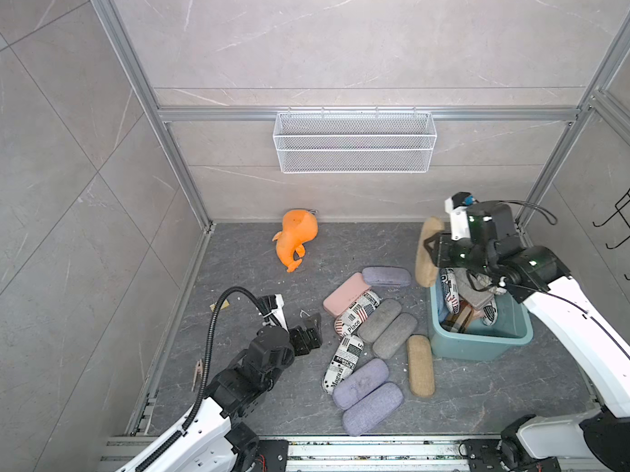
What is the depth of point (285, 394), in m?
0.843
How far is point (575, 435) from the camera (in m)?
0.507
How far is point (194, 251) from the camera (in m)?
1.210
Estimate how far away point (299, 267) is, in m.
1.089
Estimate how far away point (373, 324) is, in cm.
92.9
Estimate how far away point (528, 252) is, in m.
0.529
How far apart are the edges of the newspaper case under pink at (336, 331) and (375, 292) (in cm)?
16.4
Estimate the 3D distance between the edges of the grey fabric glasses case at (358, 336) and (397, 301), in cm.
15.9
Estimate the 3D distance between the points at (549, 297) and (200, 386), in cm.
54.2
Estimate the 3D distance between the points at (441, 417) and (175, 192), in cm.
102.5
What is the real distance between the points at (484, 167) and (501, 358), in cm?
59.9
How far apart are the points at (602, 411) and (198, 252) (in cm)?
119.6
